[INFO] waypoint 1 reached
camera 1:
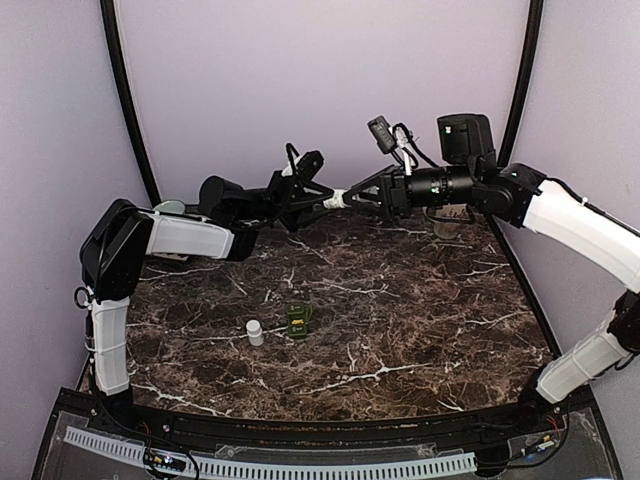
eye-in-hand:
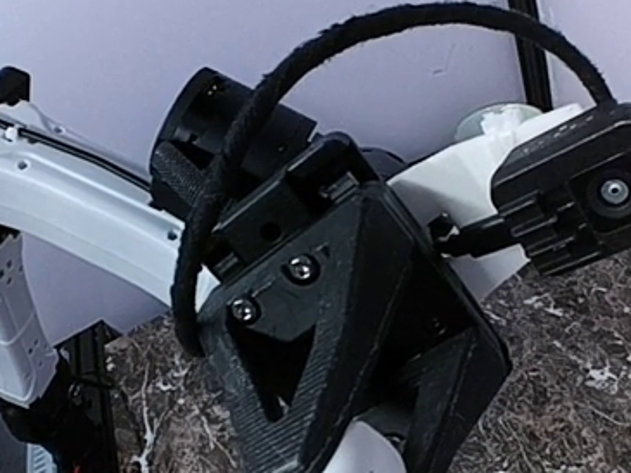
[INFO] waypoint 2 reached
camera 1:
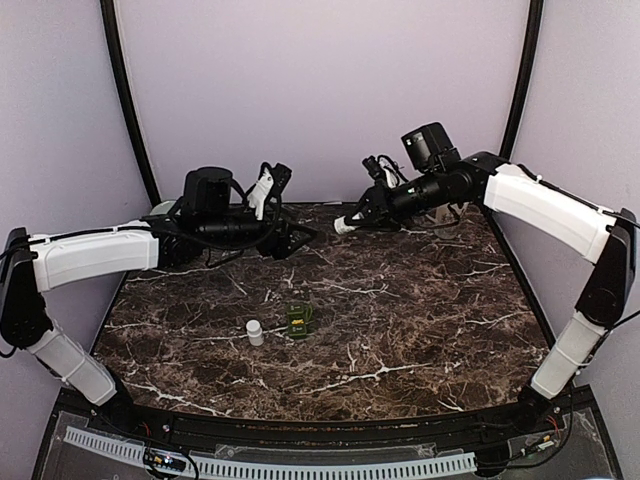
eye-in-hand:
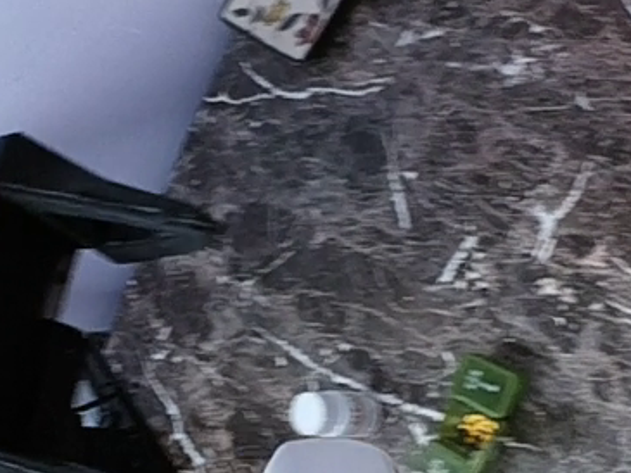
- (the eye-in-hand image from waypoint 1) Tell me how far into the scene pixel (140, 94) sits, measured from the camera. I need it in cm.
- 67.2 centimetres
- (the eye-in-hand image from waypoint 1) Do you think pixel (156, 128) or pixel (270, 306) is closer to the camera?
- Pixel (270, 306)
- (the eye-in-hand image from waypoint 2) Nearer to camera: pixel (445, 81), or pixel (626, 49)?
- Pixel (626, 49)
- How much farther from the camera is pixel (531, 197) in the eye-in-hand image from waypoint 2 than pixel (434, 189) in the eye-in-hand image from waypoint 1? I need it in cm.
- 18.1 centimetres
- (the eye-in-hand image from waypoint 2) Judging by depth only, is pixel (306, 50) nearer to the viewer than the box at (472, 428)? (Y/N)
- N
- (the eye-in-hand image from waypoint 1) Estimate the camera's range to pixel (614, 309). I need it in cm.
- 52.2 centimetres
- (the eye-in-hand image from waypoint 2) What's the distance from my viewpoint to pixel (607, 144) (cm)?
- 33.3 centimetres
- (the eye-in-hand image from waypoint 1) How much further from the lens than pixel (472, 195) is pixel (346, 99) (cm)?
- 58.5 centimetres
